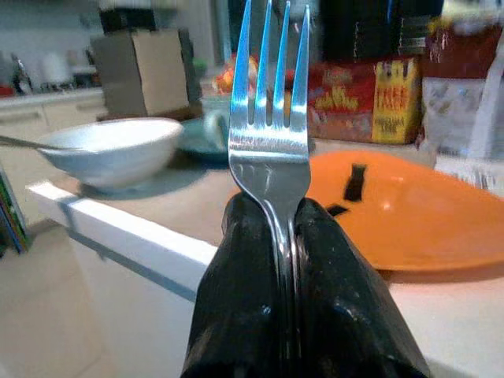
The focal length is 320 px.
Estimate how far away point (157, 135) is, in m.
0.403
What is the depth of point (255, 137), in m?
0.112
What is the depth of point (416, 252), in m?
0.212
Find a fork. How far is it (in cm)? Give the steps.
Pixel: (268, 153)
Edge pixels: (241, 188), (307, 188)
Apparent size = 307 - 241 = 66 px
Real size ≈ 2.1 cm
Depth = focal length × real size / apparent size = 320 × 2.1 / 66 = 10.2 cm
